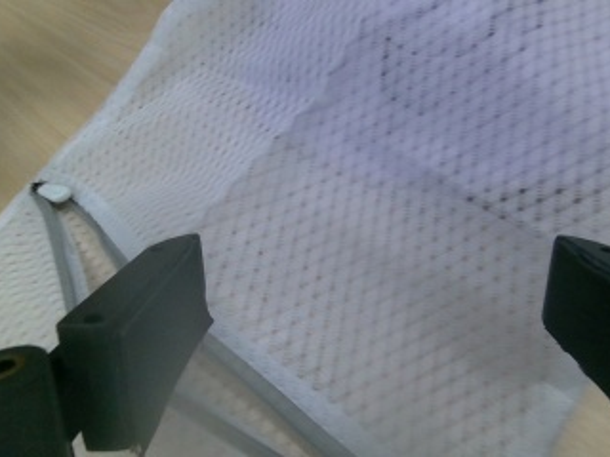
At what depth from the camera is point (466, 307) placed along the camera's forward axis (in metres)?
0.152

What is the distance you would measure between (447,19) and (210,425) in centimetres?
18.9

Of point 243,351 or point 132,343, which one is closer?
point 132,343

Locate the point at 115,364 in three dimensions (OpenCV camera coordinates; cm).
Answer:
(-2.8, 2.1, 6.5)

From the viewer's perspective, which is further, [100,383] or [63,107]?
[63,107]

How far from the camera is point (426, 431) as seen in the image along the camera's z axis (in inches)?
5.48

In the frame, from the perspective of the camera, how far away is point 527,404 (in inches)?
5.36

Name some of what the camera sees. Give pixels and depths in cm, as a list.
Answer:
- grey zip tape [61, 254]: 22.4 cm

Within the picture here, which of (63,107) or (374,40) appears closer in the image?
(374,40)

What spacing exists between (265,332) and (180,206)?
3.25 inches

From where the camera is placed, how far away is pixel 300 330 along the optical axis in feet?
0.531

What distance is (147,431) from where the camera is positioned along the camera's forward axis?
0.072 metres

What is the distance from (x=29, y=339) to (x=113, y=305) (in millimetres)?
168

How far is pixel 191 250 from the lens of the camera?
91 millimetres

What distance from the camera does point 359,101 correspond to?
18.9cm

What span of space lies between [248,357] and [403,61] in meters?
0.141

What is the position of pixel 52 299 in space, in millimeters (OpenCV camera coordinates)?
(-122, 35, 210)

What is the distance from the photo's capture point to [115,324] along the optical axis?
65 mm
